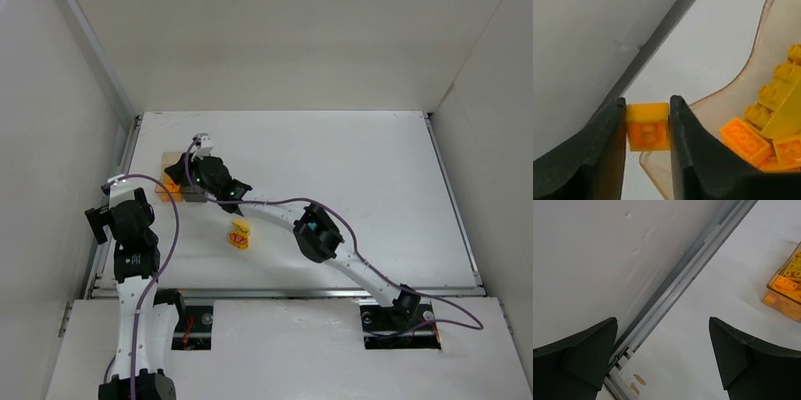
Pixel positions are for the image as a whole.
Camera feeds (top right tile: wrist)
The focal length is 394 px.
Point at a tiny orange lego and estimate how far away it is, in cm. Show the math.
Position in the image: (648, 129)
Edge pixels: (647, 103), (649, 150)
Size in pixels = √((649 - 647)² + (150 - 103)²) = 47 px
Actual size ≈ 1.7 cm
Depth = focal length × actual size / size in pixels = 394 × 1.7 / 47 = 14.3 cm
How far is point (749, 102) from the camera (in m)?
0.26
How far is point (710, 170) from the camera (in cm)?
7.8
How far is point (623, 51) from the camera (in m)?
0.48
